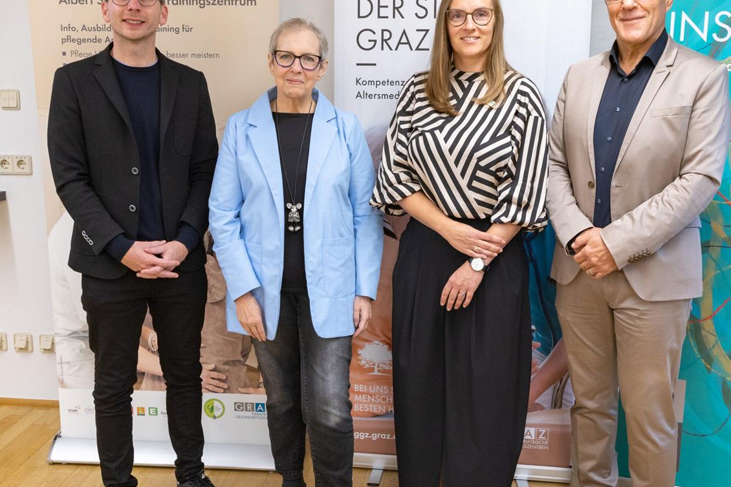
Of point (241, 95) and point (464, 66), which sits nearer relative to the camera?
point (464, 66)

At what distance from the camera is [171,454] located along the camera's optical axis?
3.04m

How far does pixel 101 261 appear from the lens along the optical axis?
2360 mm

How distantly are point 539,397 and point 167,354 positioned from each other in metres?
1.36

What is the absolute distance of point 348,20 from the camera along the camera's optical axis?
2697 millimetres

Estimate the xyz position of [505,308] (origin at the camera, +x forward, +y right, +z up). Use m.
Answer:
(2.27, 0.42, -0.20)

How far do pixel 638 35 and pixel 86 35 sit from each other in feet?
6.26

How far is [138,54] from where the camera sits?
7.80ft

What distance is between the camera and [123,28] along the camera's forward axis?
2302 millimetres

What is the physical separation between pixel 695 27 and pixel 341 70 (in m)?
1.20

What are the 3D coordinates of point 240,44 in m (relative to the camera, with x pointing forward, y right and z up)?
(2.77, -0.45, 0.72)

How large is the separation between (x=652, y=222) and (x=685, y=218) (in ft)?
0.33

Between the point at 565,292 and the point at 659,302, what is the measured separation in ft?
0.95

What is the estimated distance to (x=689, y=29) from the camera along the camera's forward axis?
2.43m

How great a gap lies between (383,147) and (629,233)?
2.76 ft

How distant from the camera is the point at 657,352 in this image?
223 centimetres

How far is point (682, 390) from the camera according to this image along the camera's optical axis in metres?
2.61

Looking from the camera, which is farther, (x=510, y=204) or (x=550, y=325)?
(x=550, y=325)

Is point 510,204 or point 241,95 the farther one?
point 241,95

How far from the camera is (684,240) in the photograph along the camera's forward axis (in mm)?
2212

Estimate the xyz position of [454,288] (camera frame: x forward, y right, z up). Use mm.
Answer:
(2241, 262, -133)
